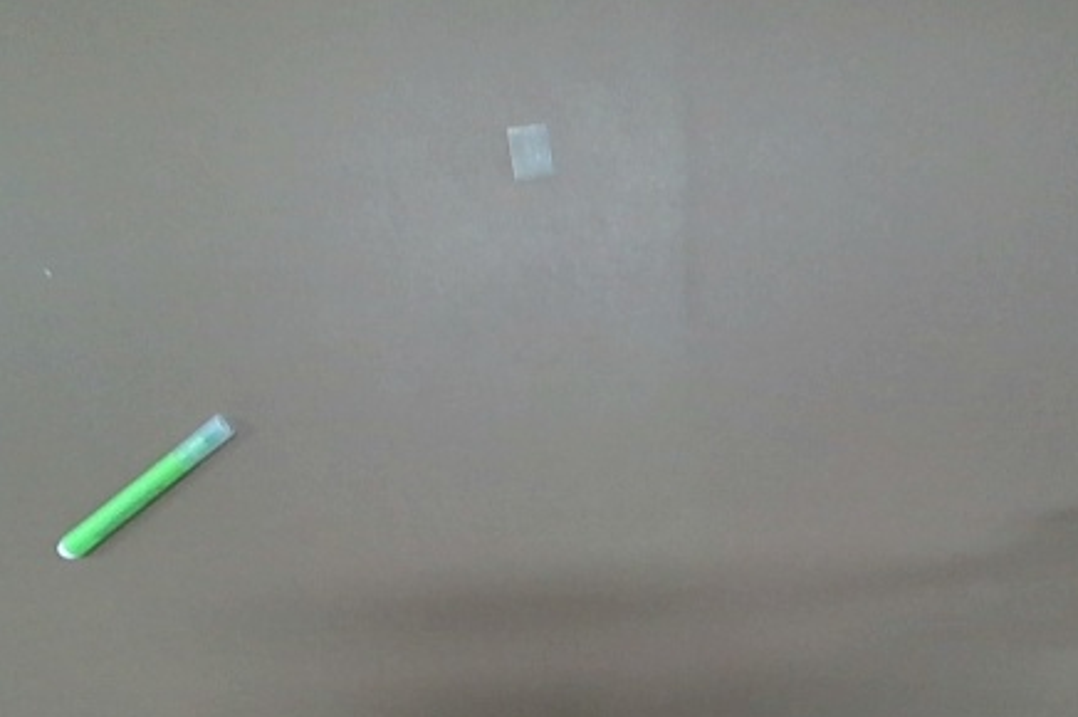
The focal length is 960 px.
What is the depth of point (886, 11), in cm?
56.9
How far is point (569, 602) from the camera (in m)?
0.609
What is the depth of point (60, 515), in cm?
60.7
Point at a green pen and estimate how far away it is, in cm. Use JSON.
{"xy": [208, 438], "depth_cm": 59.6}
